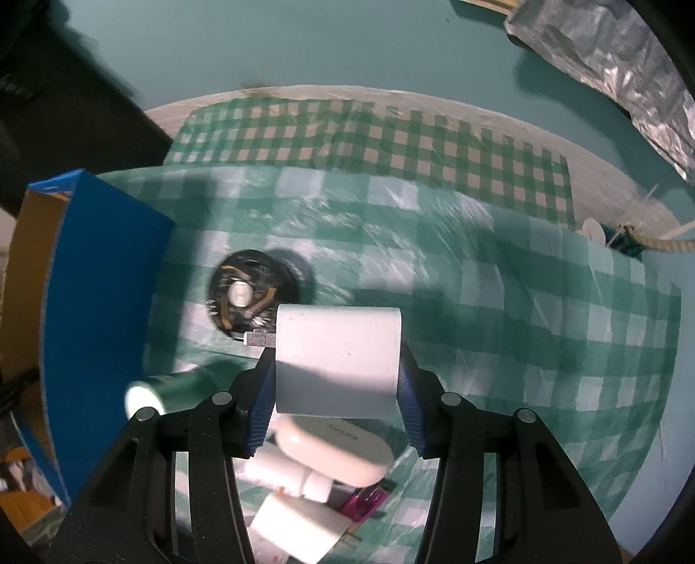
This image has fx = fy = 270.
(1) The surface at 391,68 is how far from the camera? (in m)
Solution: 0.445
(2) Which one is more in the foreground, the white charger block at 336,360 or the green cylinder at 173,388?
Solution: white charger block
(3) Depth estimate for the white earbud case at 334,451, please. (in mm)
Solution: 126
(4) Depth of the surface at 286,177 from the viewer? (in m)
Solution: 0.193
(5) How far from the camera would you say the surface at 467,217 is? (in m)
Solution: 0.169
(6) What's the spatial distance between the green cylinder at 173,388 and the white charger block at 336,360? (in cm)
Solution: 11.8
